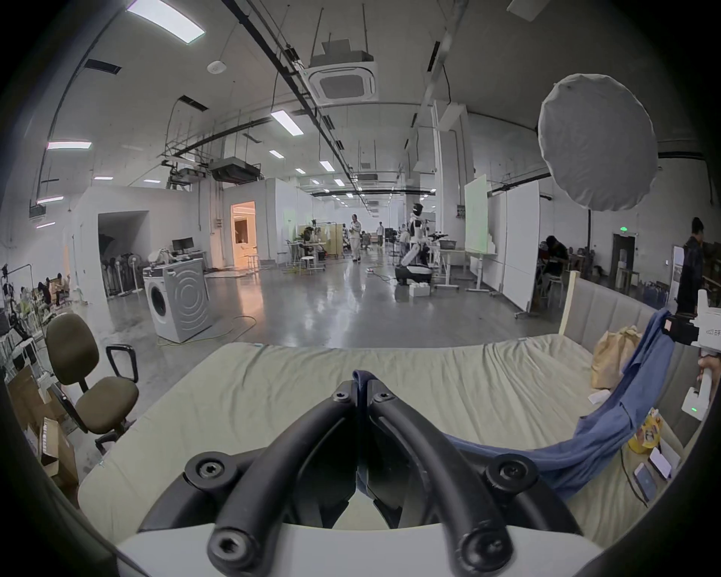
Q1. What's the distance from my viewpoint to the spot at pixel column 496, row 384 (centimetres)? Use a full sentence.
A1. Relative to the camera, the spot at pixel column 496, row 384 sits at a depth of 65.4cm.

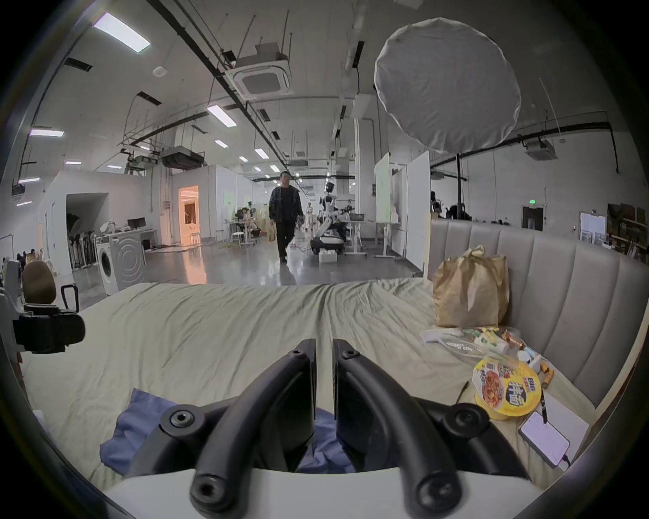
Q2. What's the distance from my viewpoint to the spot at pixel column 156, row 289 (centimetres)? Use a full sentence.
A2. Relative to the camera, the spot at pixel column 156, row 289 sits at a depth of 85.4cm.

